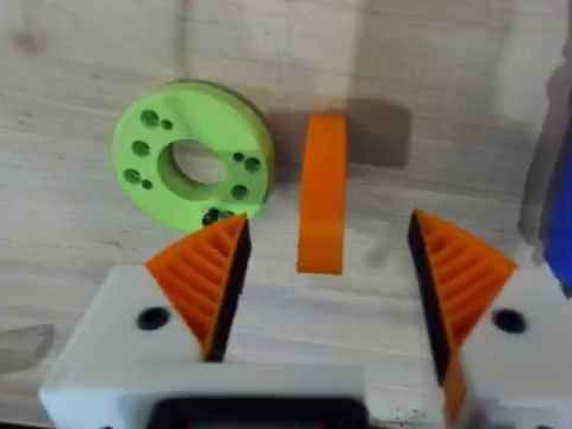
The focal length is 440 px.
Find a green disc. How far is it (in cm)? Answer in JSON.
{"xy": [192, 112], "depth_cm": 22.1}
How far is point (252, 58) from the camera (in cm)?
22.6
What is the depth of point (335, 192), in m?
0.188
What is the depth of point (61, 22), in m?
0.220
